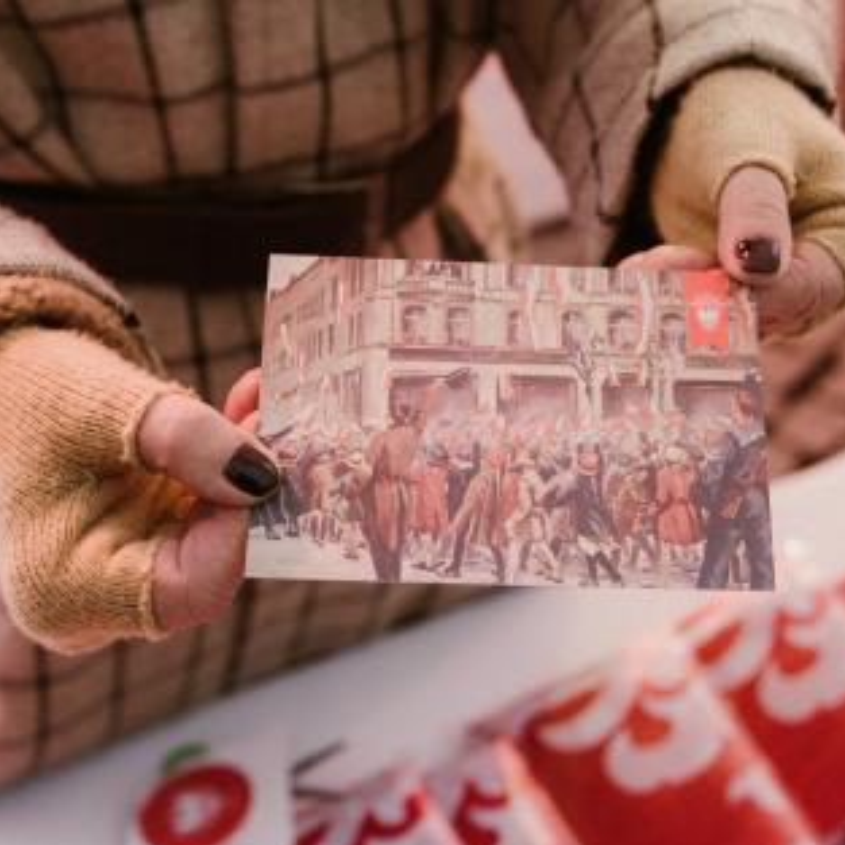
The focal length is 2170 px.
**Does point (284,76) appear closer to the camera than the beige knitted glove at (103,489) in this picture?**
no

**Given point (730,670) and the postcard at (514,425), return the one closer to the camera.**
Of point (730,670) and the postcard at (514,425), the camera is closer to the postcard at (514,425).

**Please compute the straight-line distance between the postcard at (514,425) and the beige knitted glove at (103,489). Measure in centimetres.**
Straight-line distance, the postcard at (514,425) to the beige knitted glove at (103,489): 12 cm.

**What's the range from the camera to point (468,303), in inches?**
The estimated depth of point (468,303) from the camera is 25 in.

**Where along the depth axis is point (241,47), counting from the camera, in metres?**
The z-distance from the camera to point (241,47) is 0.69 m.

